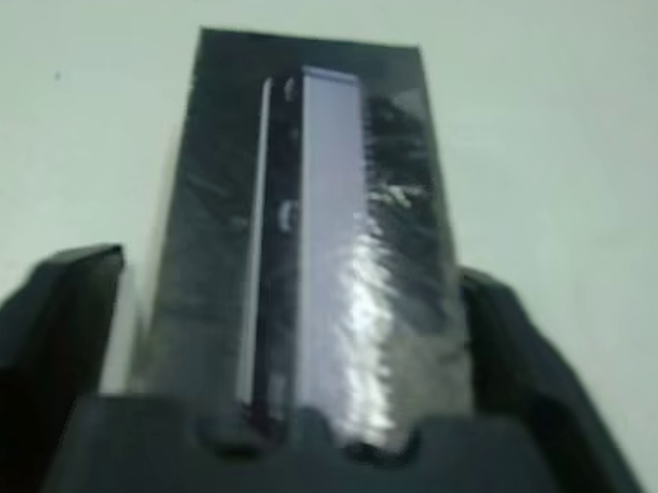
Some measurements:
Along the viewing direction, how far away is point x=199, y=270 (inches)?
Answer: Close to 3.3 inches.
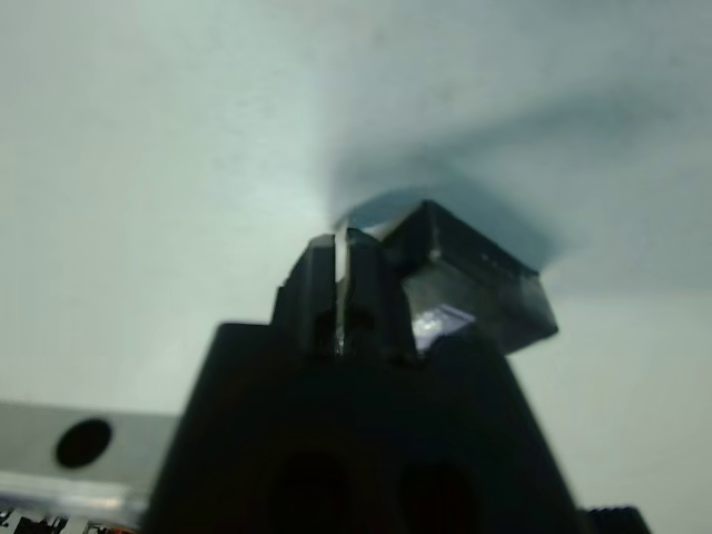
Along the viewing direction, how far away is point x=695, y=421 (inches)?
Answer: Close to 8.6 inches.
